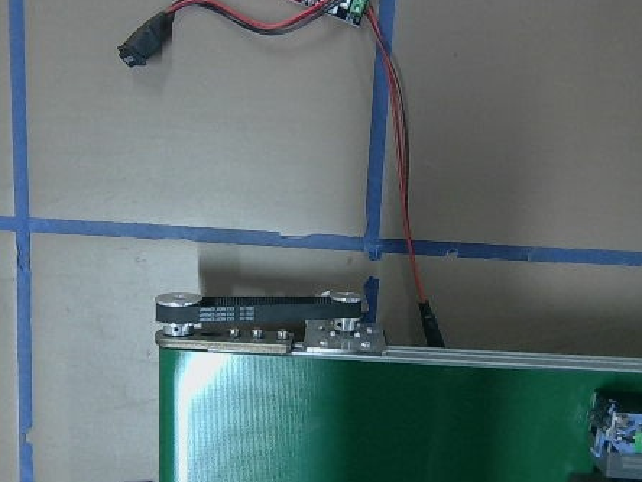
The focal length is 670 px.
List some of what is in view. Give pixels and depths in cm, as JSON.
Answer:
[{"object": "belt button", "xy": [636, 446], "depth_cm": 36.4}]

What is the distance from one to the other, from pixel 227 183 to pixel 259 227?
1.44 inches

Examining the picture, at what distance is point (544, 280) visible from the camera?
44.8 cm

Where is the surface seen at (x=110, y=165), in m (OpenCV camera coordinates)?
(-0.141, -0.050, 0.447)

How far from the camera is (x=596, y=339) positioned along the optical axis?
453 mm

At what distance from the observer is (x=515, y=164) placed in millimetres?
438

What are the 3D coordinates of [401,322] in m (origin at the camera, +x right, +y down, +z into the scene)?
(0.054, 0.055, 0.456)

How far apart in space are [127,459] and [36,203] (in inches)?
7.59

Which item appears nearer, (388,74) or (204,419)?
(204,419)

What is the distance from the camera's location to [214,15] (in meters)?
0.431

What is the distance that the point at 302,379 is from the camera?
0.389m

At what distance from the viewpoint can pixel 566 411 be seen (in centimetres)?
38.7

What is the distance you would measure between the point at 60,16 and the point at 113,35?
0.037 metres

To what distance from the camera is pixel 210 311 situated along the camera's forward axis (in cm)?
39.3

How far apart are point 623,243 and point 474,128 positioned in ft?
0.406

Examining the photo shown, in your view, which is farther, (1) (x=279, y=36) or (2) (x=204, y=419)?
(1) (x=279, y=36)

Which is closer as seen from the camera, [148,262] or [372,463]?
[372,463]

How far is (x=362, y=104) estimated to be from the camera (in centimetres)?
43.6
